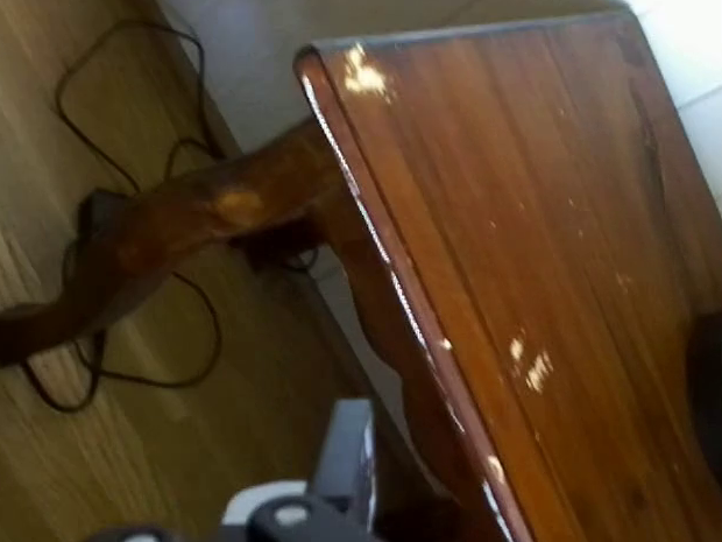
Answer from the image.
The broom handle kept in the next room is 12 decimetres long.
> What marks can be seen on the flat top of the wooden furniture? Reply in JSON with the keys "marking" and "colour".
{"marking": "chipped or scuffed patches", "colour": "pale yellow"}
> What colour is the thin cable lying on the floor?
The cable is black or very dark.
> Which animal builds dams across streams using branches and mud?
The beaver
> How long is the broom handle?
12 decimetres
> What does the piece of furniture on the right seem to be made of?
Varnished wood
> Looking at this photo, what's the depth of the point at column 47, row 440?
73.5 cm
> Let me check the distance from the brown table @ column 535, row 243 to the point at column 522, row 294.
3.8 cm
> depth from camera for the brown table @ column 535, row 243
47.5 cm
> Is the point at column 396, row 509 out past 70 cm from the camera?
Yes
